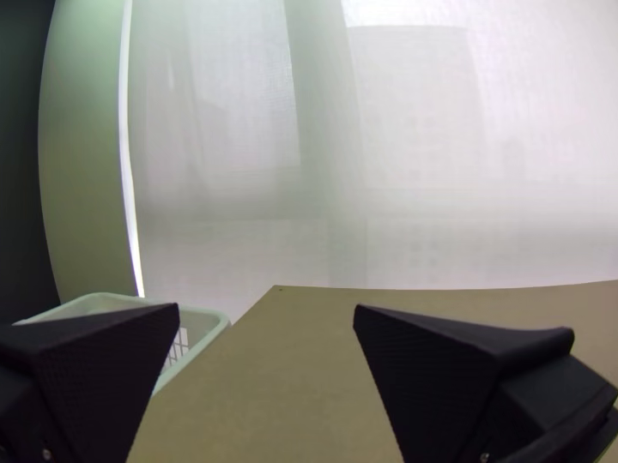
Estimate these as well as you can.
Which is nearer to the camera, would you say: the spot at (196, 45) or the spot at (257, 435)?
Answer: The spot at (257, 435)
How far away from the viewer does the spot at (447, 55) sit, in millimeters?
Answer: 493 millimetres
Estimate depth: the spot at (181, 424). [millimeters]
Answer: 217 millimetres
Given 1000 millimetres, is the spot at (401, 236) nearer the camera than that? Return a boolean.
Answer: True
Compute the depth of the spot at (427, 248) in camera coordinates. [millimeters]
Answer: 577 millimetres
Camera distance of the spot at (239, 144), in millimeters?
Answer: 612 millimetres
